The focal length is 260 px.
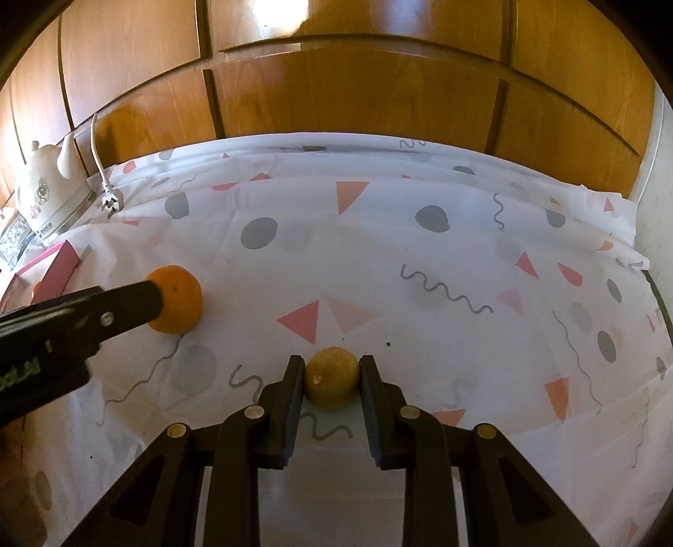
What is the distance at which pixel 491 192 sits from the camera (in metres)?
0.181

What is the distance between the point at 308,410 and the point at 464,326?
0.099 m

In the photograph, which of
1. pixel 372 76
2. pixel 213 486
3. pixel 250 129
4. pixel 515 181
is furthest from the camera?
pixel 250 129

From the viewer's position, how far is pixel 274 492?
3.37 inches

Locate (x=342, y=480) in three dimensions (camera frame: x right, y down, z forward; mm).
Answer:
(5, 80, 90)

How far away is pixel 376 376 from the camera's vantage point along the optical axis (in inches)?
3.91

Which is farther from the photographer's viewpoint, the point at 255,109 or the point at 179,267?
the point at 255,109

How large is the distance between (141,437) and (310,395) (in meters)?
0.097

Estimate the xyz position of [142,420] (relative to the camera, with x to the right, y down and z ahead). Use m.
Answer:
(-0.101, 0.068, 0.100)

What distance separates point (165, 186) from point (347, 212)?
0.250 m

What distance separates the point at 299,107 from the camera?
26.7 cm

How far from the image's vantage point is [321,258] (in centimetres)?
17.3

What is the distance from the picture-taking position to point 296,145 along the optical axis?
0.288m

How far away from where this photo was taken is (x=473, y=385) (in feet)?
0.377

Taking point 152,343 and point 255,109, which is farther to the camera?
point 255,109

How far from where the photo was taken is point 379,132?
282mm

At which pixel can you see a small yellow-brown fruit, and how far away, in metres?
(332, 376), 0.105 metres

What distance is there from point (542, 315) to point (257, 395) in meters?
0.191
